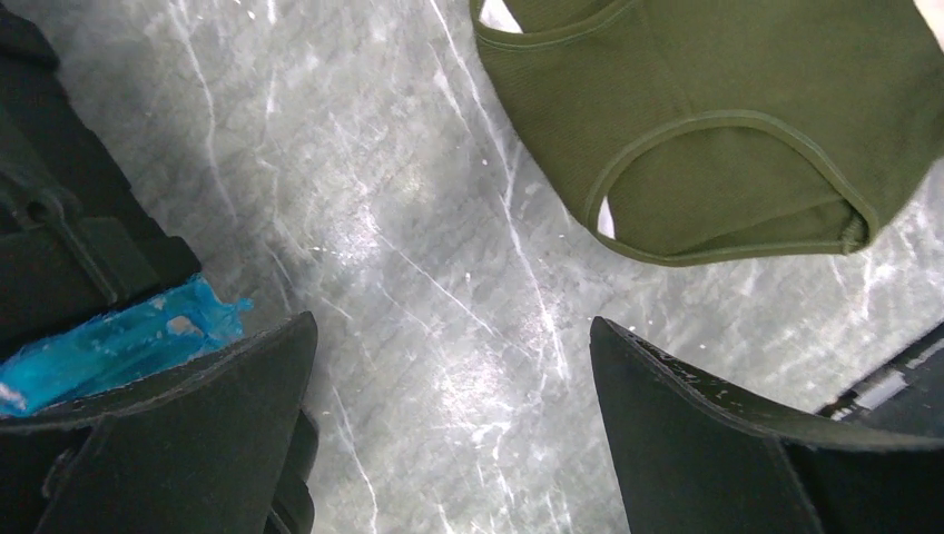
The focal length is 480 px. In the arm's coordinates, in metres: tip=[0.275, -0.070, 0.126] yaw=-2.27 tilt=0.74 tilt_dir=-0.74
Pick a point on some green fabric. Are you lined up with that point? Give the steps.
Green fabric: at (736, 116)
Spot straight below the gripper: (453, 269)
Gap right in the picture: about 0.150 m
Gap up in the picture: about 0.083 m
Picture right, in the arm's axes = (cos(yaw), sin(yaw)) = (cos(-2.27), sin(-2.27)) = (-0.644, -0.765)
Picture up, in the arm's axes = (-sin(yaw), cos(yaw)) = (0.765, -0.644)
Move = gap right * picture right + gap up * picture up = 0.150 * (-0.644, -0.765) + 0.083 * (0.765, -0.644) = (-0.033, -0.168) m
New position = tip + move = (0.275, -0.070) + (-0.033, -0.168) = (0.242, -0.238) m
Length of the move = sqrt((-0.033)^2 + (-0.168)^2) = 0.171 m
Lined up (within 0.02 m)? 0.171 >= 0.02, so no
